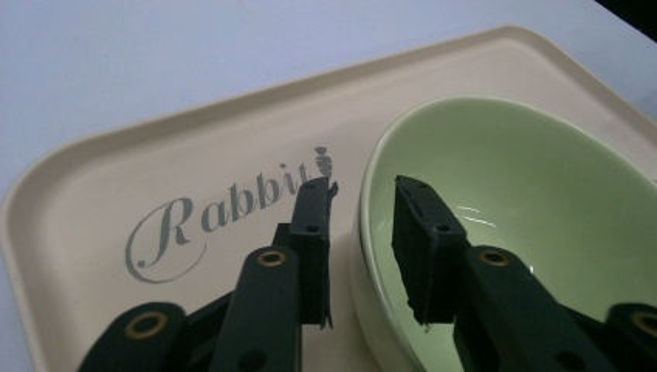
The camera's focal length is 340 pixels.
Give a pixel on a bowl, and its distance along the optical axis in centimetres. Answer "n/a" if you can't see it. x=544, y=203, 13.5 cm
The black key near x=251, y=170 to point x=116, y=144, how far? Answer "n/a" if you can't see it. n/a
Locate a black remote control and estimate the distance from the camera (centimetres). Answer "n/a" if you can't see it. n/a
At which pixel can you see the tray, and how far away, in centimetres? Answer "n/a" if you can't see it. x=95, y=192, 13.6 cm
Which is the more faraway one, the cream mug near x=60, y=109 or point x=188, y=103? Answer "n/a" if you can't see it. n/a
